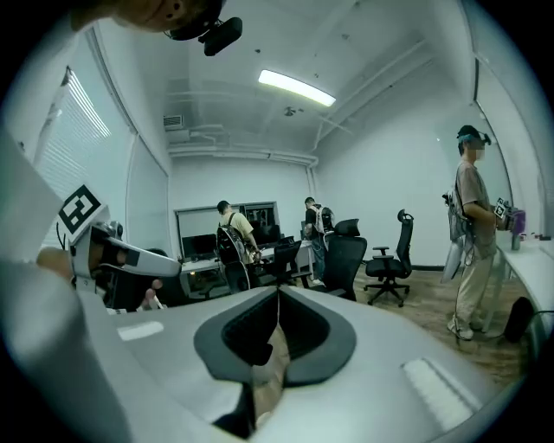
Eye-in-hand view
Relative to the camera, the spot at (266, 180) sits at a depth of 3.08 metres.
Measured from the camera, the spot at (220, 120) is 2.29 metres away.
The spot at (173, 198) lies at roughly 2.23 metres from the camera.
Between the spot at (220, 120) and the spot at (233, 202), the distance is 1.84 metres.
